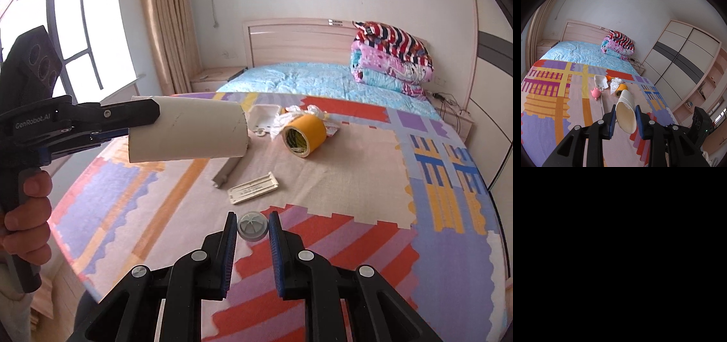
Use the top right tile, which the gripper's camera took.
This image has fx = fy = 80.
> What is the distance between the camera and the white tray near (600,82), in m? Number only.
0.321
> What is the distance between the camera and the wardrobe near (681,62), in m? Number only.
1.444
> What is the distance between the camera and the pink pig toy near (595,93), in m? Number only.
0.248
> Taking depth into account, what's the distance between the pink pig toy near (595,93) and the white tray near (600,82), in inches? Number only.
3.3
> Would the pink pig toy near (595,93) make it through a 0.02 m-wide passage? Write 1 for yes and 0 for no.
0
